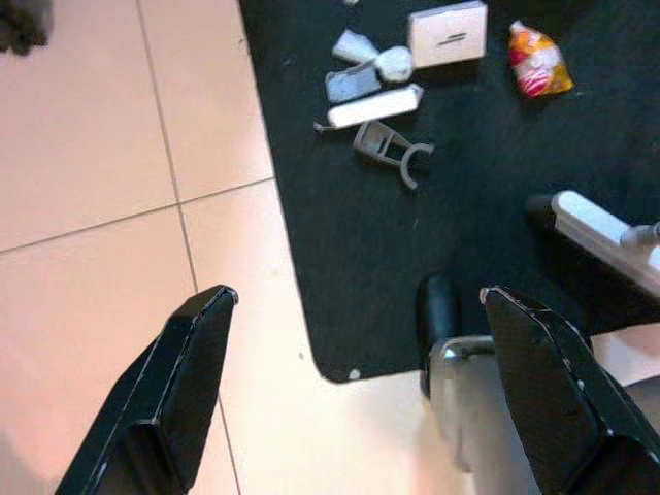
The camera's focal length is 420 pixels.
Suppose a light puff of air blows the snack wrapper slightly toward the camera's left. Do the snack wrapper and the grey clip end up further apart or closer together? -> closer together
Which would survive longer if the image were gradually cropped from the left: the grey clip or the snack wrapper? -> the snack wrapper
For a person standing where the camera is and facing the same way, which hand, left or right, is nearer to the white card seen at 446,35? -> right
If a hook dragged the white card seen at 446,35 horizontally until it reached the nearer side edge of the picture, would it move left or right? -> right
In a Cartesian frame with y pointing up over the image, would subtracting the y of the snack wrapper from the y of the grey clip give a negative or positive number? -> negative
